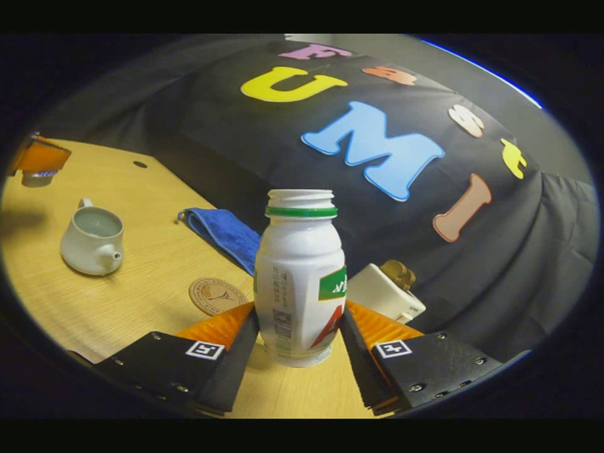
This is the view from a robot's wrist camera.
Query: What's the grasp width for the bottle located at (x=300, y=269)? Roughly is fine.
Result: The width across the bottle located at (x=300, y=269) works out to 5 centimeters.
